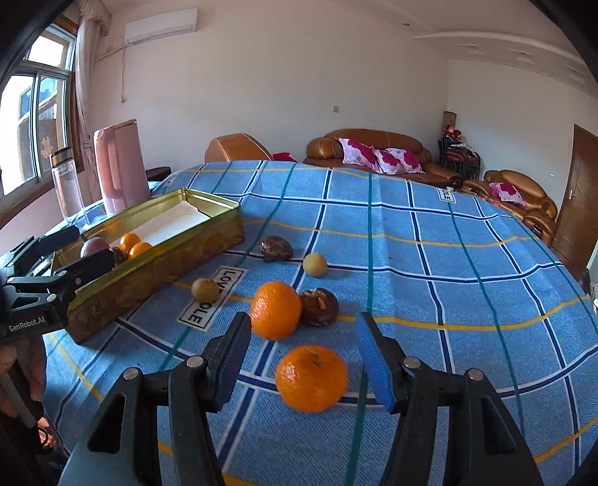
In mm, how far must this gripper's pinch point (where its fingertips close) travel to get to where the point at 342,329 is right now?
75

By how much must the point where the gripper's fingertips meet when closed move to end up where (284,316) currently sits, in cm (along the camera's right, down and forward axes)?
(-1.3, 0.6, 3.2)

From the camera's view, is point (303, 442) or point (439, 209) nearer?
point (303, 442)

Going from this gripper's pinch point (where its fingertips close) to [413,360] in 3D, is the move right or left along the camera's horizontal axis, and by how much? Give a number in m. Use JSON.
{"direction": "right", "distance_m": 0.041}

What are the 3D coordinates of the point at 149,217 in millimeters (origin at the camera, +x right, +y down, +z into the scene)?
(-282, -75, 352)

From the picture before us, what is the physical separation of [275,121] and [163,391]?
2763 millimetres

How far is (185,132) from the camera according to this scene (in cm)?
196.0

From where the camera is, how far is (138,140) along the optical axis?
1.319 feet

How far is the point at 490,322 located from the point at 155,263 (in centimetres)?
37.1

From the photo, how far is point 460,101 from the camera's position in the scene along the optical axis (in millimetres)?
2665

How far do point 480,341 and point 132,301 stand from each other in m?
0.364

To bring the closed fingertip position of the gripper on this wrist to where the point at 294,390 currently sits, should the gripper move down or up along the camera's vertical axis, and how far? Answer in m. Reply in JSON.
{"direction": "down", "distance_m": 0.043}

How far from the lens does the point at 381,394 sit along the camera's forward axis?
7.0cm

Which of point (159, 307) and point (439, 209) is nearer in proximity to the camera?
point (159, 307)

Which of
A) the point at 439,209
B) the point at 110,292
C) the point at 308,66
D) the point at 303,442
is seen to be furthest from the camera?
the point at 308,66

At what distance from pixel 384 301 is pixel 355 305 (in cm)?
3.1

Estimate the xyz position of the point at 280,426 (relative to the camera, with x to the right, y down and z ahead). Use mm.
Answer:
(-14, 110, 119)

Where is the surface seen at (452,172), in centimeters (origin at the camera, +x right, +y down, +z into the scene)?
(223.2, -126.2, 271.0)

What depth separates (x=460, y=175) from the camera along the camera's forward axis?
268.6cm

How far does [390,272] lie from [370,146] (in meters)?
2.779

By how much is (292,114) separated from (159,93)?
156.8cm

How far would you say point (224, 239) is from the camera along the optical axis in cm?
28.8

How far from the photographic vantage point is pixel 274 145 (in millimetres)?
2453

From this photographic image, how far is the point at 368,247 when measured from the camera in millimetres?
299

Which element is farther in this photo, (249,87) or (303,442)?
(249,87)

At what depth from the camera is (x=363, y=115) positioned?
2.616m

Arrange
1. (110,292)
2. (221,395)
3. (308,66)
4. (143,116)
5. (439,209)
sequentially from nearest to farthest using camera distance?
(221,395) < (110,292) < (439,209) < (143,116) < (308,66)
